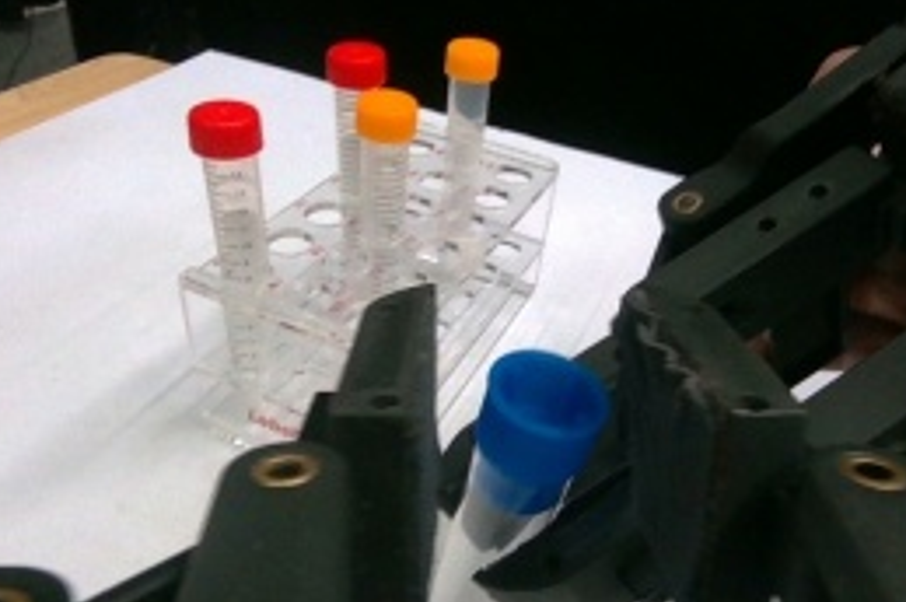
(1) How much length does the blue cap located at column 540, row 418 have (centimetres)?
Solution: 2.2 cm.
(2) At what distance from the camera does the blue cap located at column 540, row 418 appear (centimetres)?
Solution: 9.6 cm.
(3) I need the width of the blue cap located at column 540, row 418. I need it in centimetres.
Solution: 1.5 cm.
